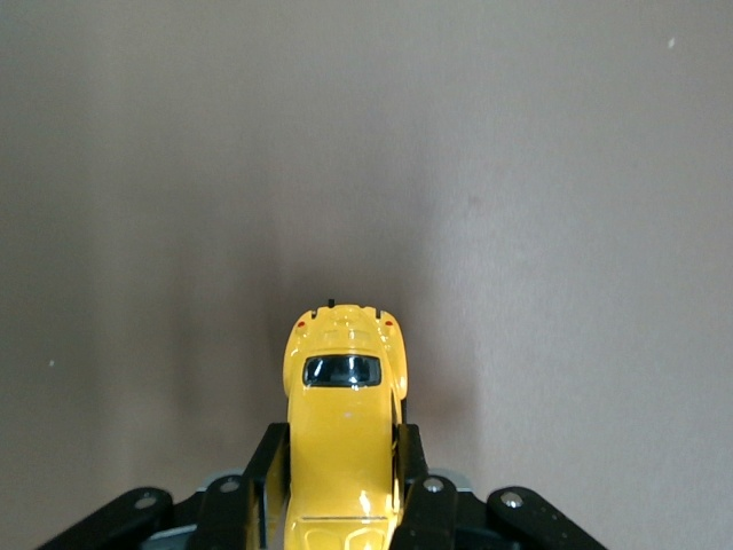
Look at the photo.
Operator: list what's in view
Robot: A yellow toy car, black gripper fingers with screws, and a plain grey surface.
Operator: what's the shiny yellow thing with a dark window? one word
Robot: Car
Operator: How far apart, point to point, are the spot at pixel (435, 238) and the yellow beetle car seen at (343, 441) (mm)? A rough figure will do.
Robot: 84
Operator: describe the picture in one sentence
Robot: A black gripper is holding a yellow toy car in front of a plain grey surface.
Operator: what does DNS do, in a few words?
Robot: Translates domain names to IP addresses
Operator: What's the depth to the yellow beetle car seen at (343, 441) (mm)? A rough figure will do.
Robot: 145
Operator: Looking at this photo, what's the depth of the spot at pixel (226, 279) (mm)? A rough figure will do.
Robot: 182
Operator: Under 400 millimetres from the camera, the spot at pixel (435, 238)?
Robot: Yes.
